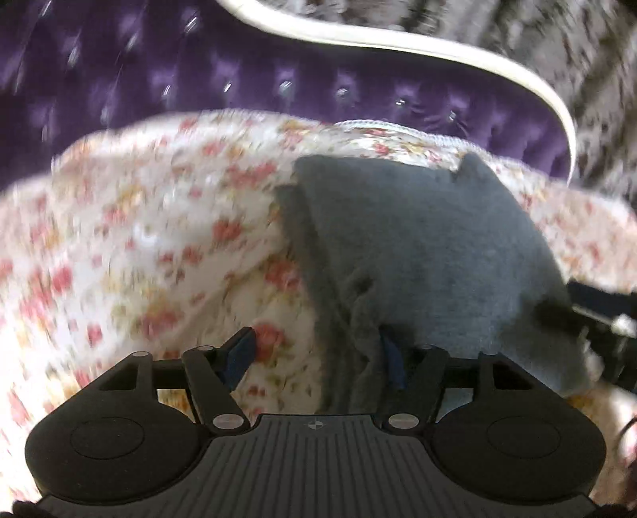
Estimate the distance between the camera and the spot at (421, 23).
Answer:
~345 millimetres
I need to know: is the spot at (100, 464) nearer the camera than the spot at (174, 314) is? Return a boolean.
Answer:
true
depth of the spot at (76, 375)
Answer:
~96 millimetres
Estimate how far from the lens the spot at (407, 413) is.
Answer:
~65 millimetres
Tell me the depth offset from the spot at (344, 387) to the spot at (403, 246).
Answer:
~50 millimetres
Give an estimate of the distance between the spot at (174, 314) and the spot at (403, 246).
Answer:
~130 millimetres
